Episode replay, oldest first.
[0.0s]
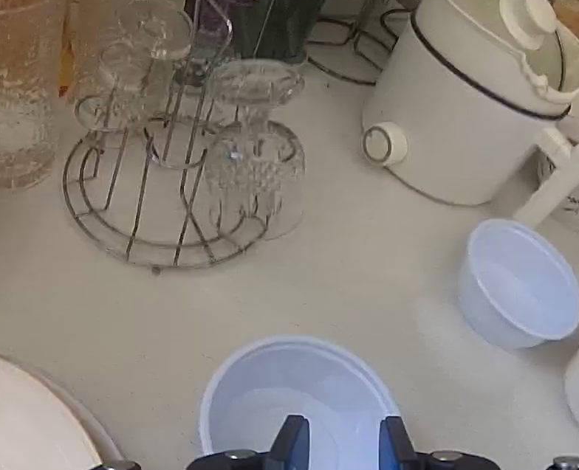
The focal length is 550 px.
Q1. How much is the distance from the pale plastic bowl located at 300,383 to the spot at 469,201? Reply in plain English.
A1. Just about 27.3 cm.

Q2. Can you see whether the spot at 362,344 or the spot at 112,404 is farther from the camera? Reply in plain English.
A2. The spot at 362,344 is further.

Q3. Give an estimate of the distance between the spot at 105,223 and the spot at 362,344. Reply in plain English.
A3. Close to 20.6 cm.

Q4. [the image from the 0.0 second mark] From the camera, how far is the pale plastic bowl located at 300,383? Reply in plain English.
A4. Approximately 35.1 cm.

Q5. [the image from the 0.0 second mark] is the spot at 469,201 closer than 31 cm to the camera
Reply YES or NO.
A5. NO

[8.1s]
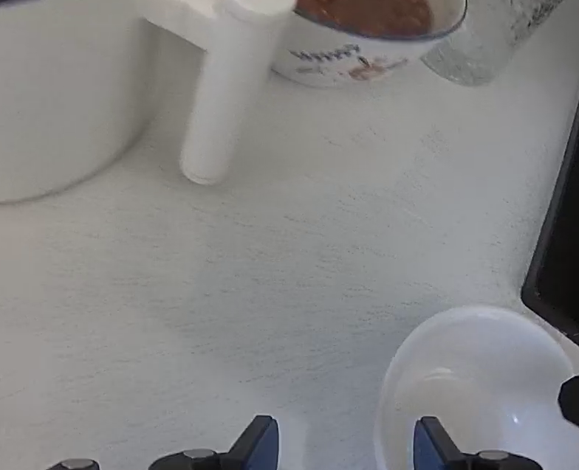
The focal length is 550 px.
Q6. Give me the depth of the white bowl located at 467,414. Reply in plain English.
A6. It's about 25.6 cm away.

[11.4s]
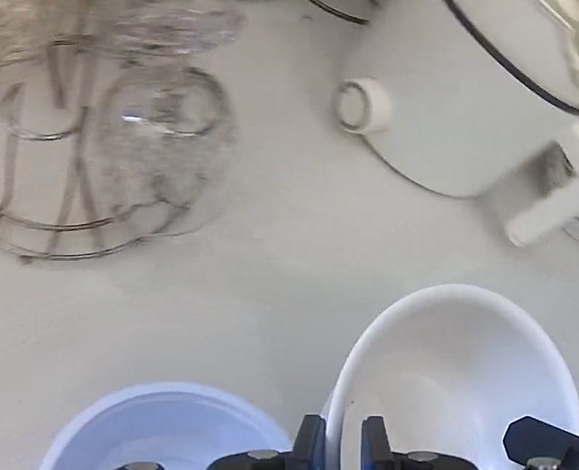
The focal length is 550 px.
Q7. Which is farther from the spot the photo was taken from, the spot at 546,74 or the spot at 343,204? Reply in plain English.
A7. The spot at 343,204 is the more distant one.

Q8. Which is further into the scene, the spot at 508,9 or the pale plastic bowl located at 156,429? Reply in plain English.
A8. The spot at 508,9.

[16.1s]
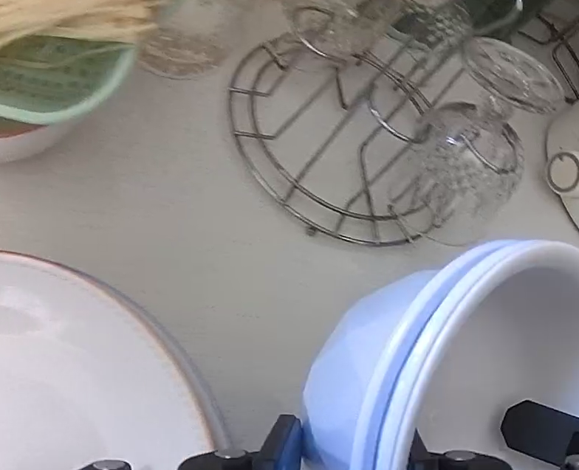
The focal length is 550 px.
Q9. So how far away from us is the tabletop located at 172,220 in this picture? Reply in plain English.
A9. Around 29.6 cm.

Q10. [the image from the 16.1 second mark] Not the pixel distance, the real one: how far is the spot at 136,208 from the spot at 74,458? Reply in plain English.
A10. About 13.3 cm.

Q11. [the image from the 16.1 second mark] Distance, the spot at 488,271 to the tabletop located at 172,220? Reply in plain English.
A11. That's roughly 20.4 cm.

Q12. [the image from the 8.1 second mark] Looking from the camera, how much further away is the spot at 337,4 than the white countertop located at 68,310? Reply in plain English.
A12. by 7.2 cm

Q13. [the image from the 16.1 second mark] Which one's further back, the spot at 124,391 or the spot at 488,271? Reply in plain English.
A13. My answer is the spot at 124,391.

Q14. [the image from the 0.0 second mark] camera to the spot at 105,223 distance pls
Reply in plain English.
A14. That's 38.6 cm.

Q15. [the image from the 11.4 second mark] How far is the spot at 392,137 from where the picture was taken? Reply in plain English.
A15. Its depth is about 38.8 cm.

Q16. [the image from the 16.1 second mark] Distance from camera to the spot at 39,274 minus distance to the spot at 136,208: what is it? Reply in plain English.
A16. Close to -8.5 cm.

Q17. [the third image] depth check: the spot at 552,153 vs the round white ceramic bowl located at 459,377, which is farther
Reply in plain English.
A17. I'd go with the spot at 552,153.

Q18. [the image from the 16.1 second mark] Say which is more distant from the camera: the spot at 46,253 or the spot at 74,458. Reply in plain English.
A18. The spot at 46,253.

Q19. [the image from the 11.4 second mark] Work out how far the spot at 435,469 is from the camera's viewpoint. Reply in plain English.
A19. Looks like 9.8 cm.

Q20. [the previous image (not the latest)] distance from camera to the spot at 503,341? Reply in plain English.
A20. 19.3 cm.

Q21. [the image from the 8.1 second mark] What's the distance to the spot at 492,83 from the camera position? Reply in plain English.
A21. Looks like 39.9 cm.

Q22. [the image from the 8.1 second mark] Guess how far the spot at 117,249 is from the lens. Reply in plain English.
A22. 25.5 cm from the camera.

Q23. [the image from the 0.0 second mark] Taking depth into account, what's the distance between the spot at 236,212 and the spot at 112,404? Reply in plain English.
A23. Just about 18.2 cm.

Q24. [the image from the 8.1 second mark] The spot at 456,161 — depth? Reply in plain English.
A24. Roughly 34.5 cm.

